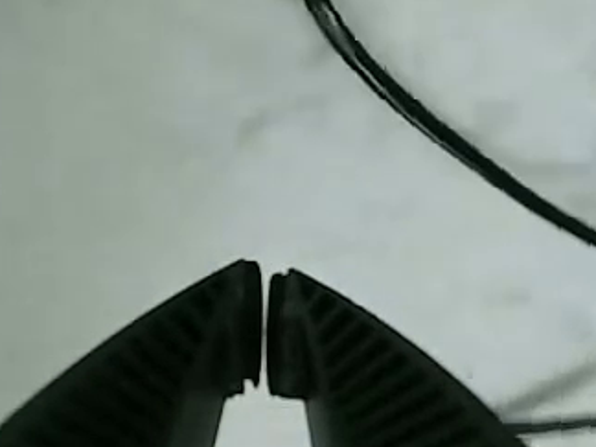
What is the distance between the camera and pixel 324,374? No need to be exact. Roughly 0.11 metres.
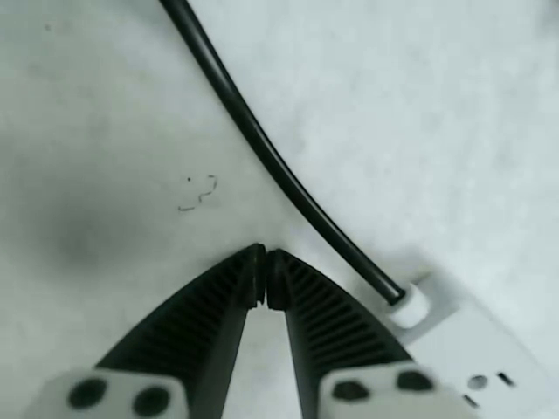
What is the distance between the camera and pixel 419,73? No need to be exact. Roughly 0.10 metres.
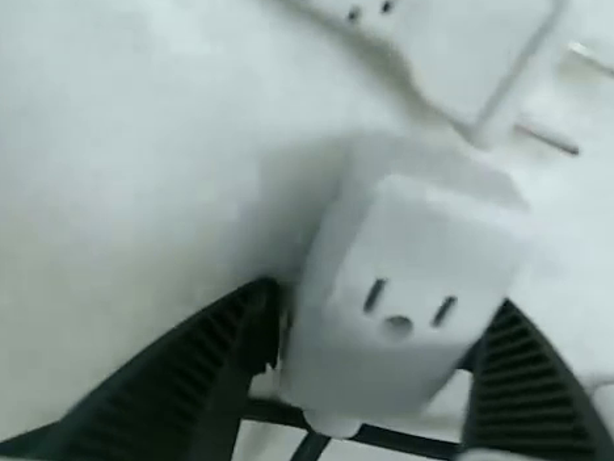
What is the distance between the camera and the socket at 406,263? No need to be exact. Roughly 0.09 metres.
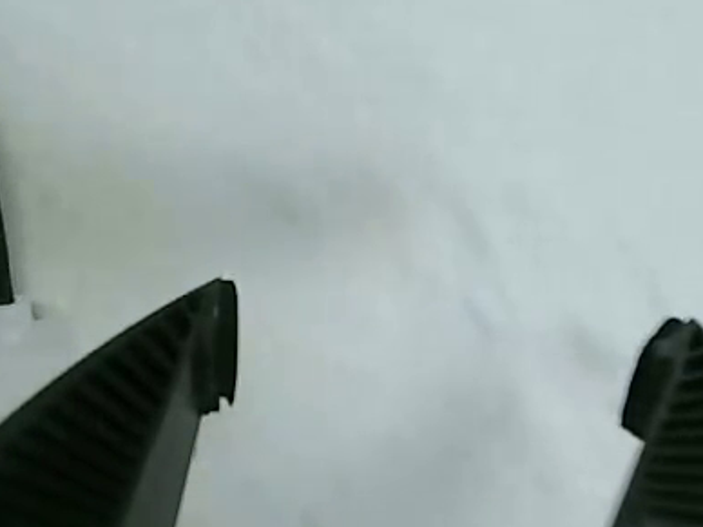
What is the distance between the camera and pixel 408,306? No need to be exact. Roughly 0.19 metres.
